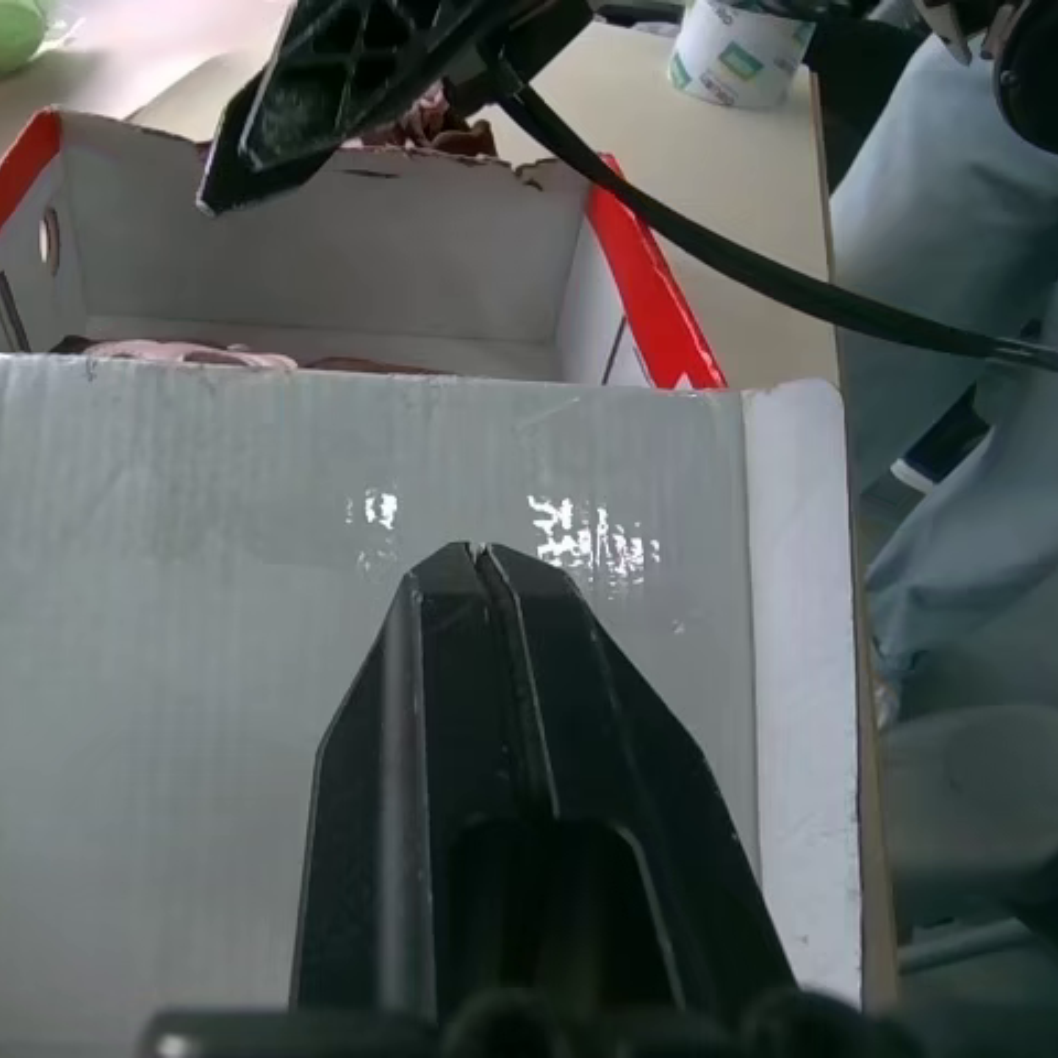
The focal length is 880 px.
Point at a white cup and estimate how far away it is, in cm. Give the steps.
Position in the image: (739, 49)
Opposite edges: (676, 42), (793, 71)
Size in pixels = √((793 - 676)² + (71 - 42)²) = 121 px
Real size ≈ 7.5 cm
Distance = focal length × real size / size in pixels = 880 × 7.5 / 121 = 54.5 cm
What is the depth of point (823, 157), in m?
0.524
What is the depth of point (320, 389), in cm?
13.3
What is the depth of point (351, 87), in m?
0.161
